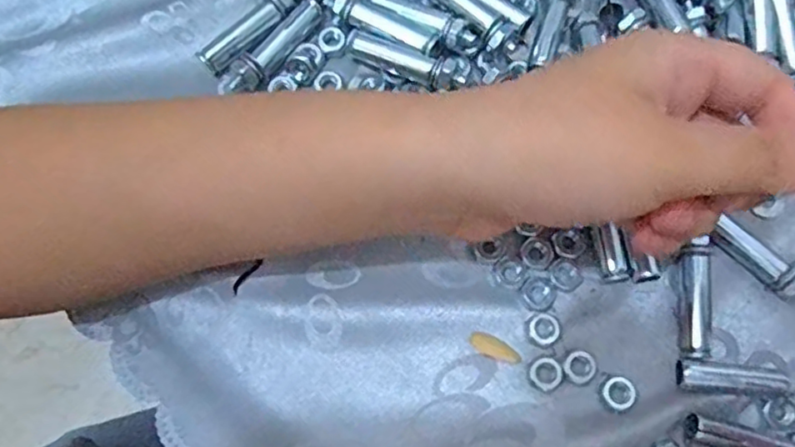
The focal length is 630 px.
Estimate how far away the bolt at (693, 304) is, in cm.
25.5
